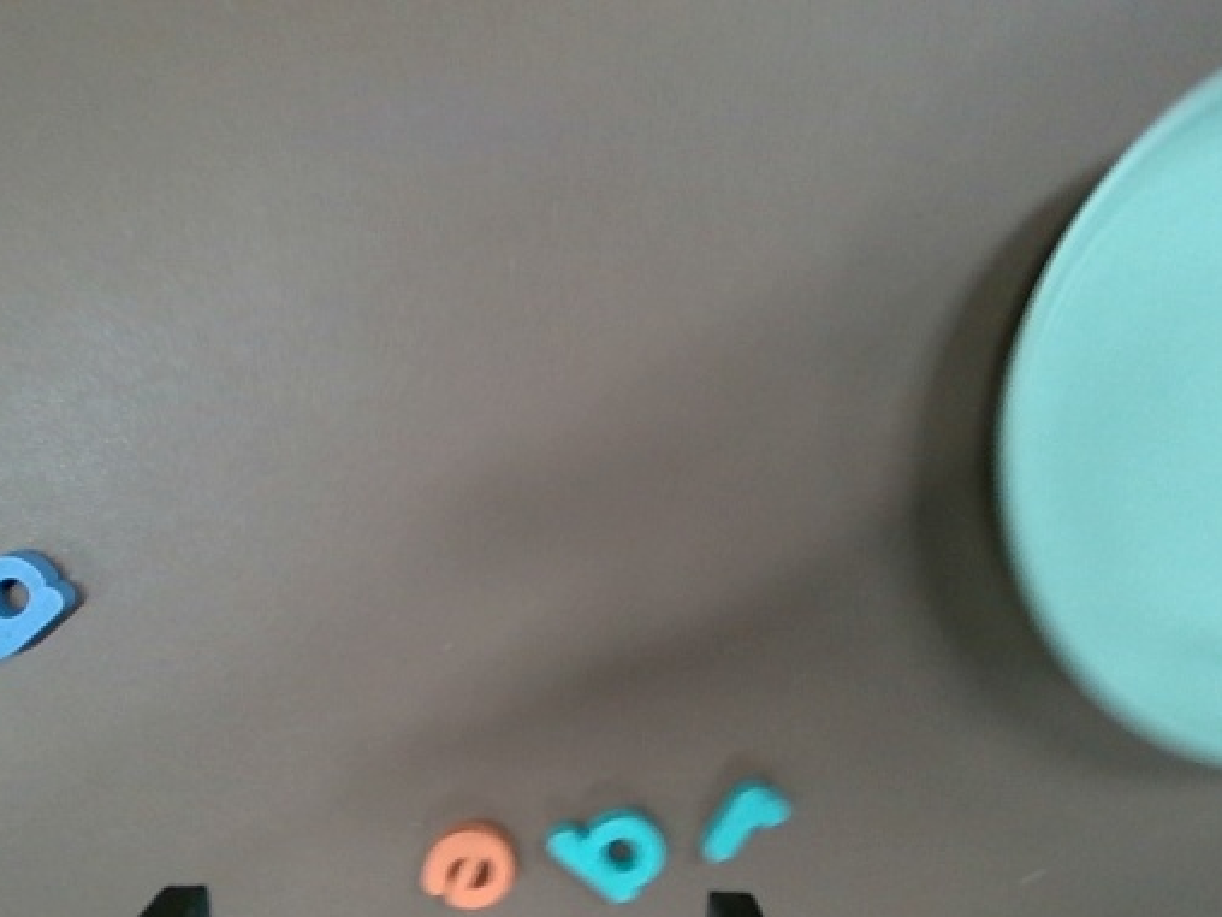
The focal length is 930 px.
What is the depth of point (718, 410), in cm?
26.7
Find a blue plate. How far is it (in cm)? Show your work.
Pixel: (1143, 434)
Edge pixels: (1145, 135), (1145, 735)
Apparent size = 735 - 135 = 600 px
Actual size ≈ 16.2 cm
Distance from the camera = focal length · actual size / apparent size = 930 · 16.2 / 600 = 25.1 cm
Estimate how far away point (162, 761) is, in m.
0.276
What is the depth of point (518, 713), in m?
0.279
